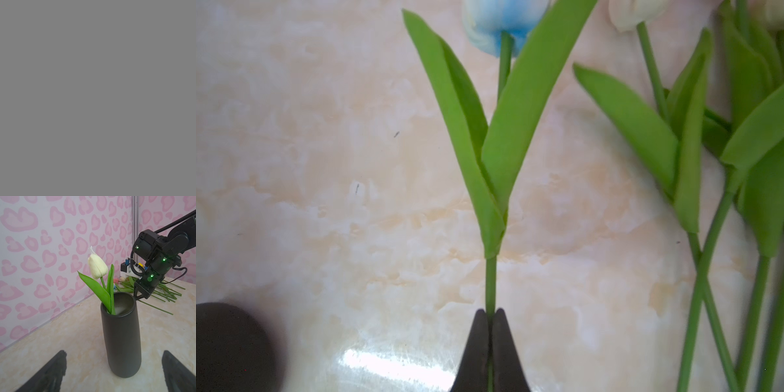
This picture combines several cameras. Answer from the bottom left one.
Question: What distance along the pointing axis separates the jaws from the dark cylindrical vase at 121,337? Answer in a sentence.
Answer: Counting only the direction the gripper points, the dark cylindrical vase at 121,337 is ahead of the jaw tips by 93 mm.

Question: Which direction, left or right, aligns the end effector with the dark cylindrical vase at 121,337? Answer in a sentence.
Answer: To bring the tool in line with the dark cylindrical vase at 121,337, nudge it right.

